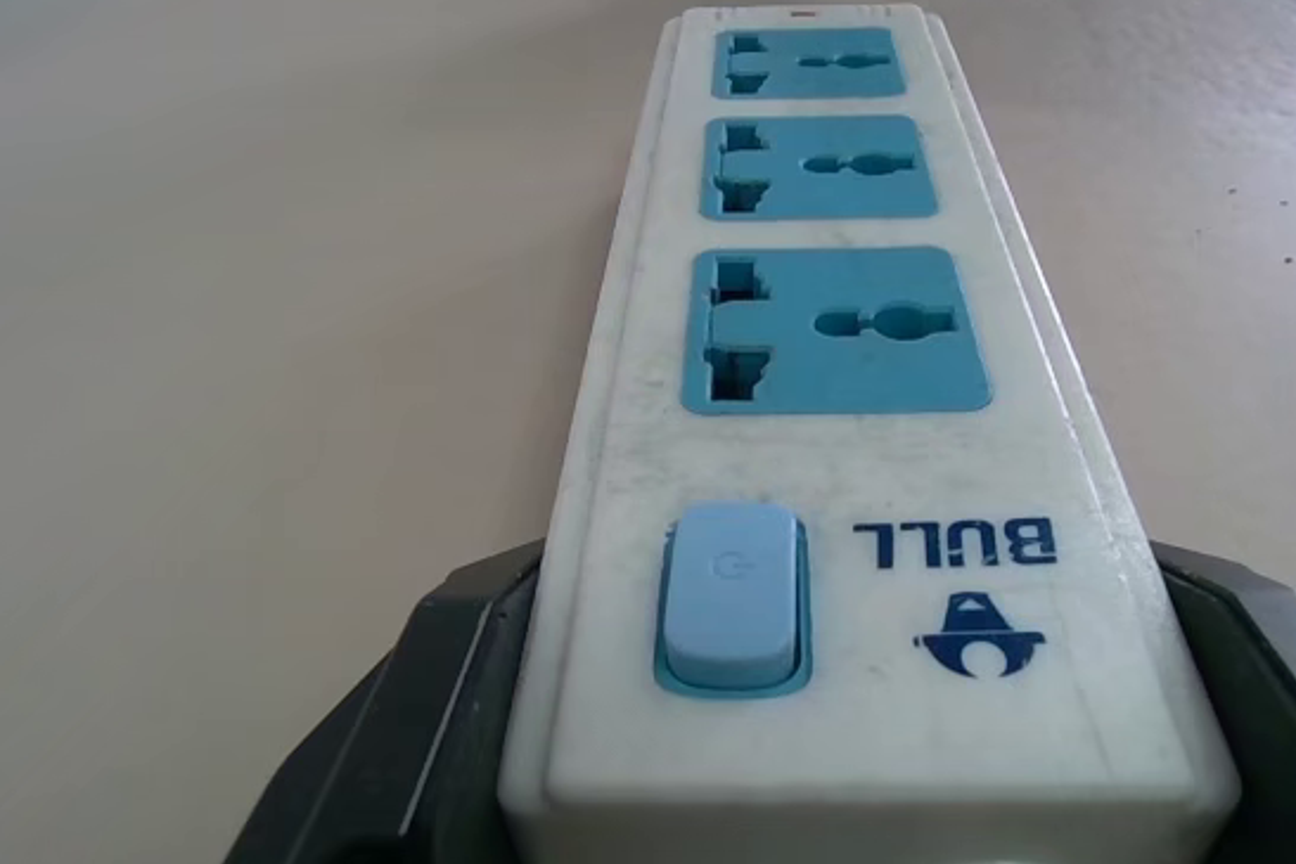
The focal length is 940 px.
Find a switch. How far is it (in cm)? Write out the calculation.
Location: (730, 619)
Endpoints: (666, 596), (797, 596)
Size in the image = 797 − 666 = 131 px
Actual size ≈ 1.1 cm
Depth = focal length × actual size ÷ size in the image = 940 × 1.1 ÷ 131 = 7.9 cm
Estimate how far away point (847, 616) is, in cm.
8.1
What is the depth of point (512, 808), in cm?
7.1
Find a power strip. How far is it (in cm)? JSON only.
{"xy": [863, 699], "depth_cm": 7.5}
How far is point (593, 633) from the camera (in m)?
0.08
